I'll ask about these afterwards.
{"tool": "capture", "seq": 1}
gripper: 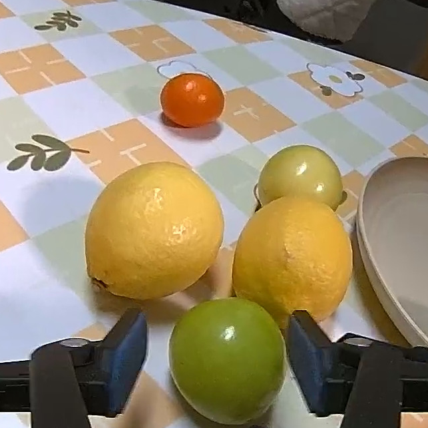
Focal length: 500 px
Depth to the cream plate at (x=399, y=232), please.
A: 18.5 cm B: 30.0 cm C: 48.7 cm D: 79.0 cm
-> B
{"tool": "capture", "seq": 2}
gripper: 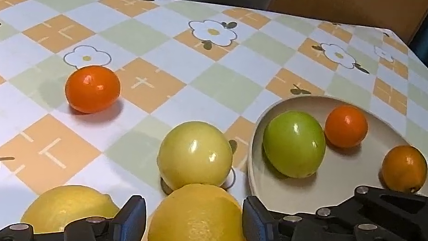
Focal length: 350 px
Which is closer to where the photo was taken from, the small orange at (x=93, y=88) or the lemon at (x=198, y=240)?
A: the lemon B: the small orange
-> A
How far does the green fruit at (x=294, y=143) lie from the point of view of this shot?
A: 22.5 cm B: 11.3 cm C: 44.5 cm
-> A
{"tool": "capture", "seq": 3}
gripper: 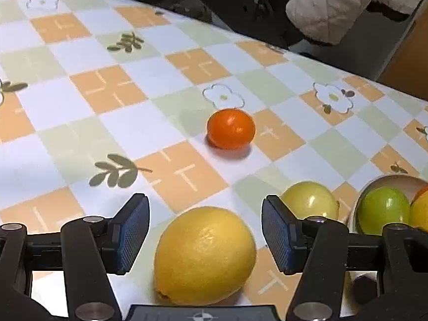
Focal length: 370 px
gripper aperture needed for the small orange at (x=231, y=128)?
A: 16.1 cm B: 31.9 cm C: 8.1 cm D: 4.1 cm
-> D
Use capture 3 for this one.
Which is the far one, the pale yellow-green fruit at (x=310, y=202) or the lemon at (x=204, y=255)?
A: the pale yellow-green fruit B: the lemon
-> A
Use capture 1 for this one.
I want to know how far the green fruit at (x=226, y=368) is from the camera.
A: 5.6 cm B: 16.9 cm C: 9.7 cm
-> B
